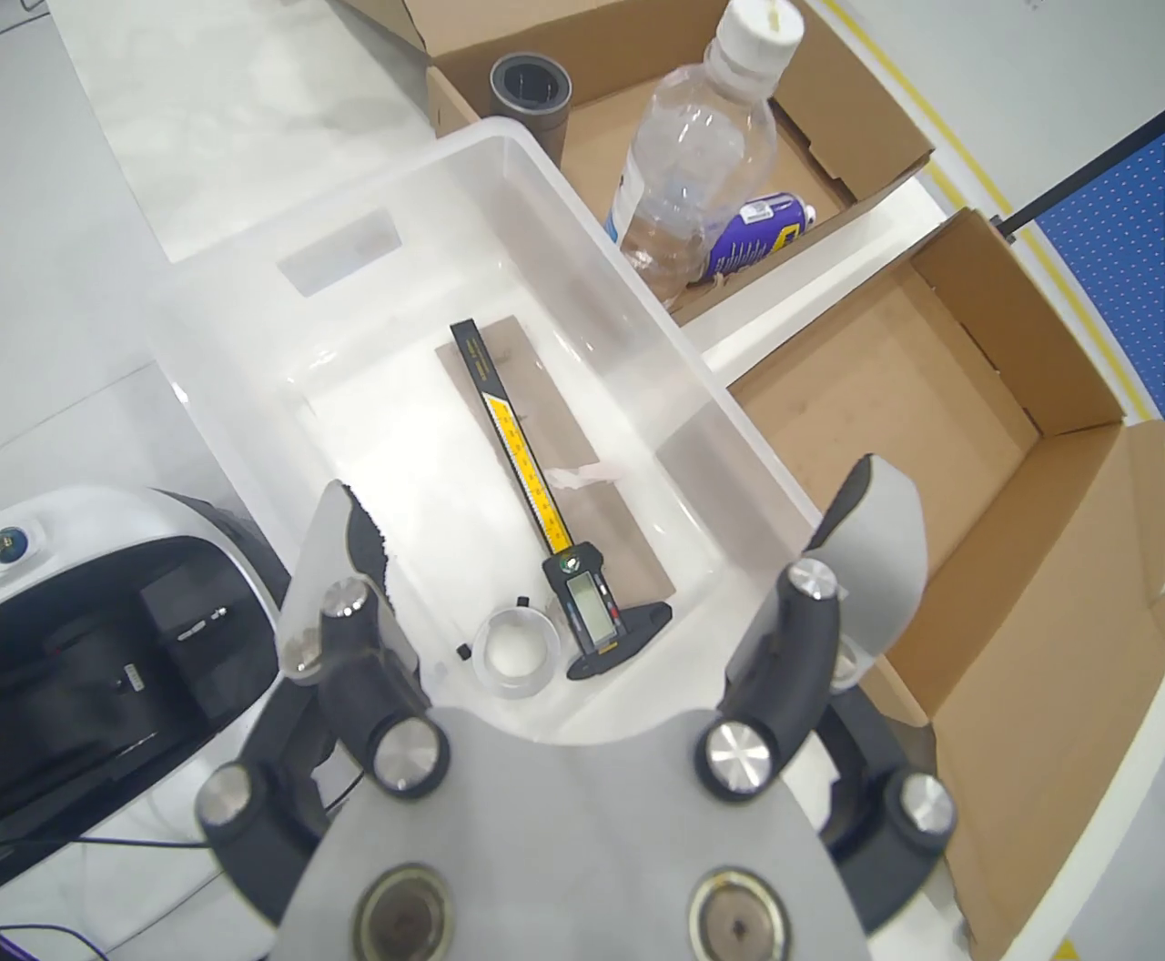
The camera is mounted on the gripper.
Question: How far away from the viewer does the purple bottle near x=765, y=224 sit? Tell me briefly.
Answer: That's 0.30 m.

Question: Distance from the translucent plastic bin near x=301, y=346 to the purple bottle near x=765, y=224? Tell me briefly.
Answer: Estimated: 0.32 m.

